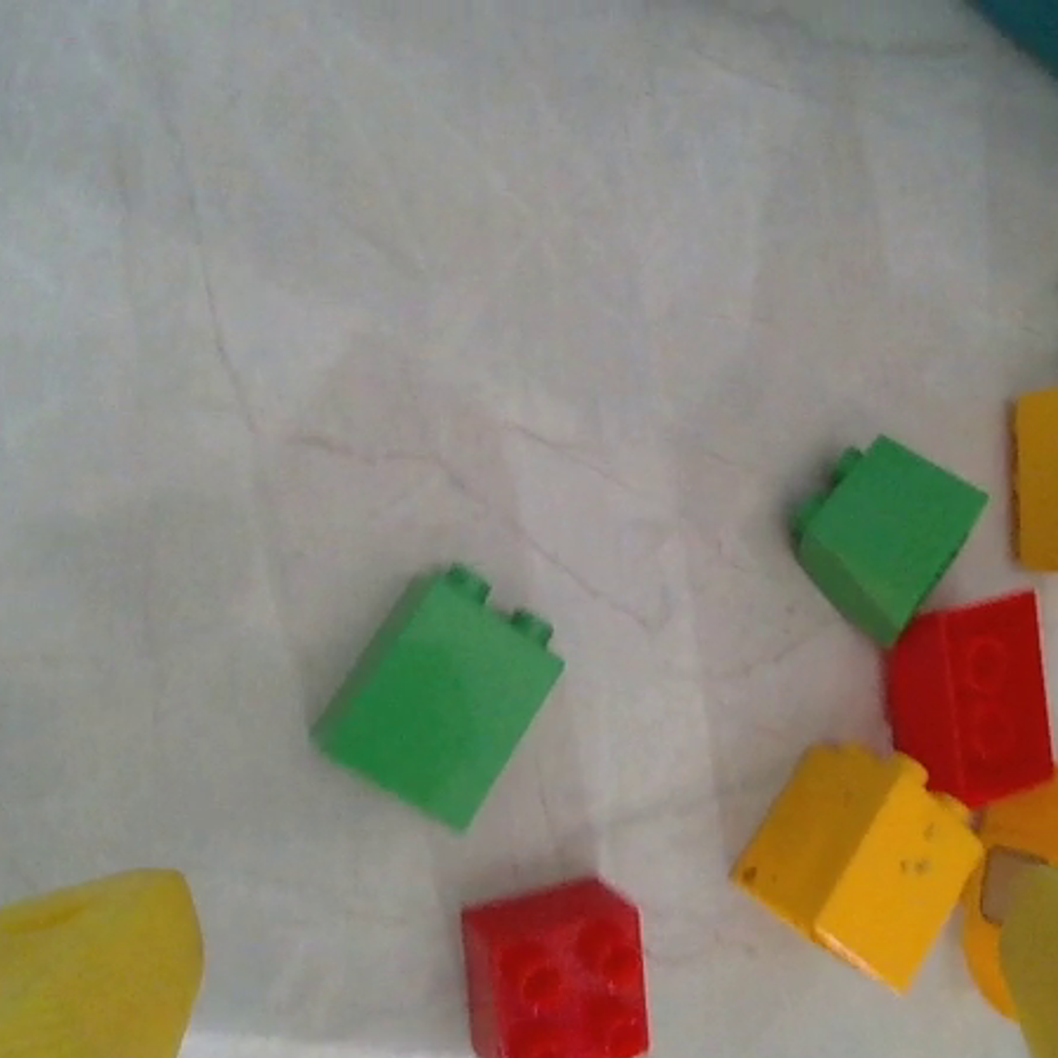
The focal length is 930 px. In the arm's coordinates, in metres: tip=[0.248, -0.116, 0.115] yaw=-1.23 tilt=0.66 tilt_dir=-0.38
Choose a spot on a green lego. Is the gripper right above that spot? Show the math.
Green lego: pixel (434, 698)
Where the gripper would land: (387, 774)
Offset right in the image ≈ 0.008 m
Offset up in the image ≈ 0.014 m
Image right, in the arm's axes = (cos(yaw), sin(yaw)) = (cos(-1.23), sin(-1.23)) = (0.334, -0.942)
Image up, in the arm's axes = (-sin(yaw), cos(yaw)) = (0.942, 0.334)
Move = offset right * image right + offset up * image up = 0.008 * (0.334, -0.942) + 0.014 * (0.942, 0.334) = (0.016, -0.003) m
Target = tip + move = (0.248, -0.116) + (0.016, -0.003) = (0.264, -0.119) m
Distance to move = sqrt(0.016^2 + (-0.003)^2) = 0.016 m
Lined up (within 0.02 m)? 0.016 < 0.02, so yes
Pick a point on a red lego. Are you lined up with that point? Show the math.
Red lego: pixel (552, 986)
Where the gripper would land: (387, 774)
Offset right in the image ≈ 0.029 m
Offset up in the image ≈ -0.041 m
Image right, in the arm's axes = (cos(yaw), sin(yaw)) = (cos(-1.23), sin(-1.23)) = (0.334, -0.942)
Image up, in the arm's axes = (-sin(yaw), cos(yaw)) = (0.942, 0.334)
Move = offset right * image right + offset up * image up = 0.029 * (0.334, -0.942) + (-0.041) * (0.942, 0.334) = (-0.029, -0.041) m
Target = tip + move = (0.248, -0.116) + (-0.029, -0.041) = (0.219, -0.157) m
Distance to move = sqrt((-0.029)^2 + (-0.041)^2) = 0.050 m
Lined up (within 0.02 m)? 0.050 >= 0.02, so no
